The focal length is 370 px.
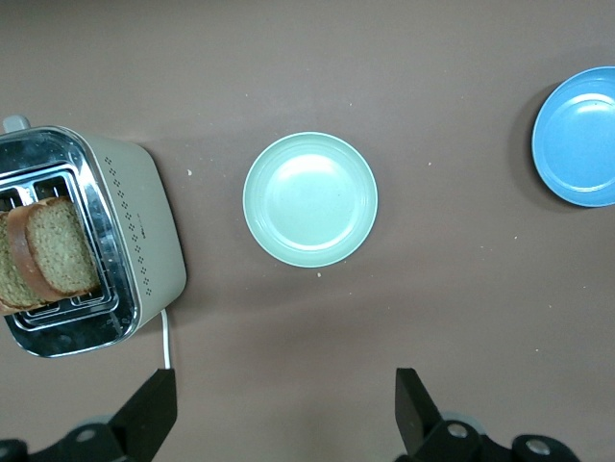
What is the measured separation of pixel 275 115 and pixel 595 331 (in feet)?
2.009

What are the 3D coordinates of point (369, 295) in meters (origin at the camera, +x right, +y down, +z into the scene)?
(0.093, 0.096, 0.590)

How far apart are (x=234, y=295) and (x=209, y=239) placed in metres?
0.096

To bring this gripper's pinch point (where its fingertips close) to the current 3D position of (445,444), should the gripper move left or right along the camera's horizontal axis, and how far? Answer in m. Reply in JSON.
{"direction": "right", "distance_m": 0.046}

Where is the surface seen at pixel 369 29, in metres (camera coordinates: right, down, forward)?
(0.085, -0.298, 0.536)

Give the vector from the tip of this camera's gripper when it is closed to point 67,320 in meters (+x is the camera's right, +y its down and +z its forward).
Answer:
(-0.258, 0.032, 0.244)

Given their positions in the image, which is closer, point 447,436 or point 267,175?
point 447,436

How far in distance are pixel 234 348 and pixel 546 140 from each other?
573 millimetres

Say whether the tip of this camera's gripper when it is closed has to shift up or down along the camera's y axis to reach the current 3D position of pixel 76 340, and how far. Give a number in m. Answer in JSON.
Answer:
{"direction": "down", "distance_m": 0.055}

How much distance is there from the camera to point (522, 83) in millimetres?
543

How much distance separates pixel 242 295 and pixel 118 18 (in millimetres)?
447

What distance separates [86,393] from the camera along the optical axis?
0.614 metres

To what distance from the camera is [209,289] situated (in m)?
0.589

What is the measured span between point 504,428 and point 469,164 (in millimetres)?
444

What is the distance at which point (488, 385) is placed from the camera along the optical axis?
24.00 inches

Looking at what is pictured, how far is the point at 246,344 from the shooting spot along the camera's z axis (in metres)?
0.602

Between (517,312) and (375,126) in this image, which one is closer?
(375,126)

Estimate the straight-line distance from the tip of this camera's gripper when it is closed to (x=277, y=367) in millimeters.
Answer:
471

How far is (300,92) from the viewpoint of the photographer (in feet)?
1.800

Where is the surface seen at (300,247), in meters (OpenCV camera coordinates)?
(-0.016, 0.019, 0.570)

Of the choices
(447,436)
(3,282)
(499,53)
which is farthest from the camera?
(499,53)

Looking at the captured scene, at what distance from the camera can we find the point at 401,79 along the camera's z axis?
545 mm

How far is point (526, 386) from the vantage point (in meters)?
0.609

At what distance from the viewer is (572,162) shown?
1.797 ft

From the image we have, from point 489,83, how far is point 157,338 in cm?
64.6

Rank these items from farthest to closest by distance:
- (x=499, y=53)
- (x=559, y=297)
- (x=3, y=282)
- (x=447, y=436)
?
1. (x=559, y=297)
2. (x=499, y=53)
3. (x=3, y=282)
4. (x=447, y=436)
